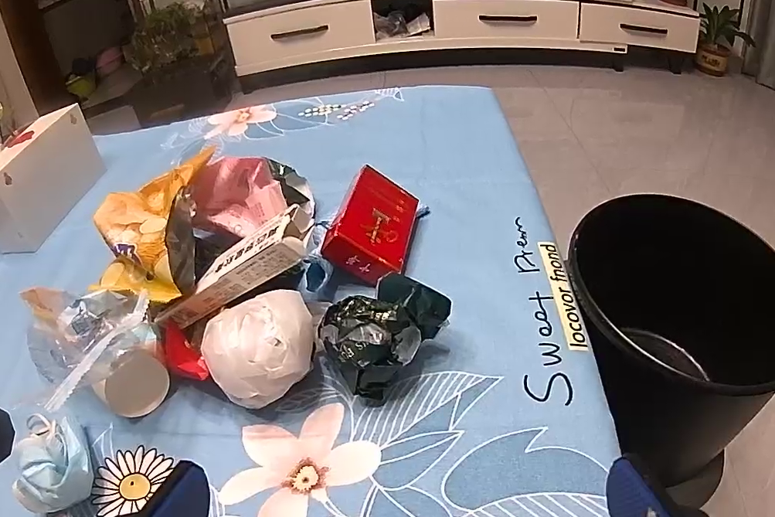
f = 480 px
Where should a robot be, left or right of the black trash bin @ <695, 314>, to pull it away from the side edge of the picture it's nearest?
A) right
B) left
B
To protect a centred gripper from the black trash bin @ <695, 314>, on which side should a bumper pad go, left or right?
A) right
B) left
A
